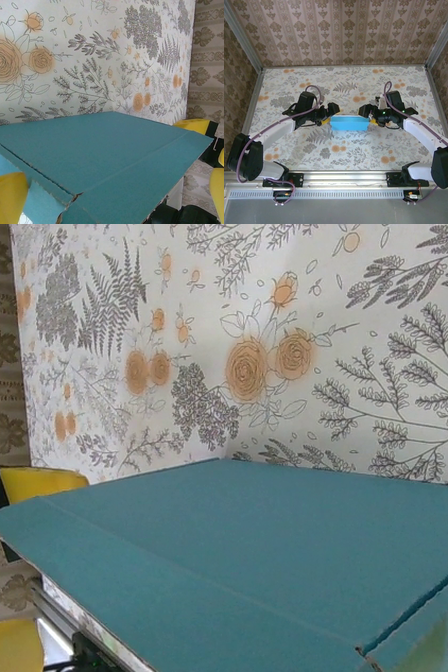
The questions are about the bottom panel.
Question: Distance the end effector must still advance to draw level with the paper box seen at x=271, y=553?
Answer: Approx. 3.7 centimeters.

